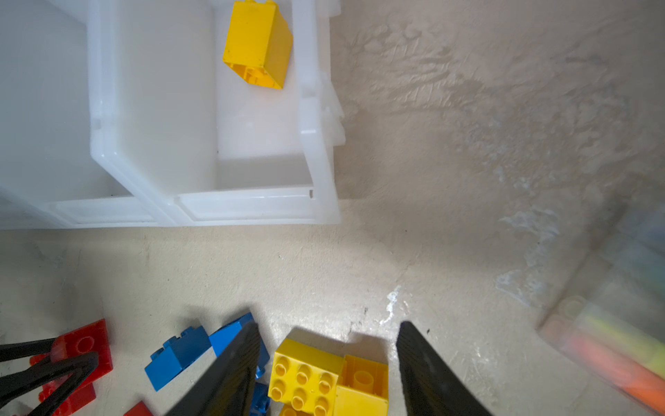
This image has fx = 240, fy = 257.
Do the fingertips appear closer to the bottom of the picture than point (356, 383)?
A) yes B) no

B)

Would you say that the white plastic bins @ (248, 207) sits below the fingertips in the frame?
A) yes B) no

B)

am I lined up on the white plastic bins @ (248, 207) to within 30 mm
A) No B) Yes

A)

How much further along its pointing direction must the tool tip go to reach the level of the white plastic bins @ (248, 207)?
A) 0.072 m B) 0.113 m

A)

